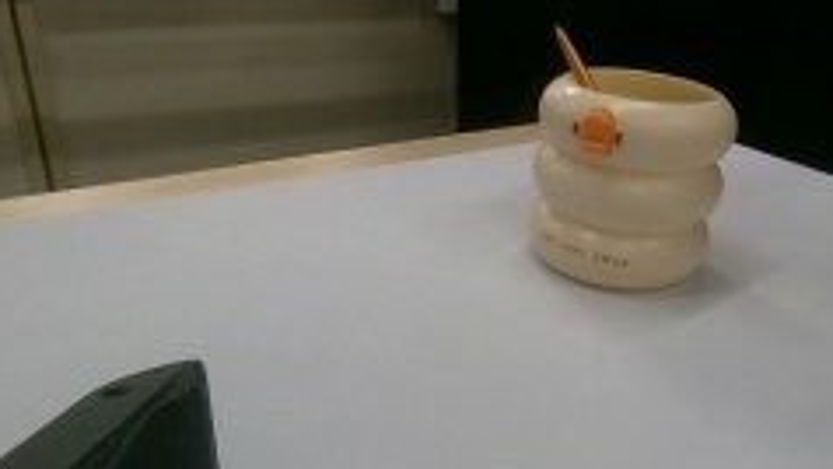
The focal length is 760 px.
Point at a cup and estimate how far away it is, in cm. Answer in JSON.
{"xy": [635, 134], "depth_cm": 35.7}
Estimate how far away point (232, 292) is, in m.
0.366
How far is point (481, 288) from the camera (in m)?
0.395
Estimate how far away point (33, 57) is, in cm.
132.4
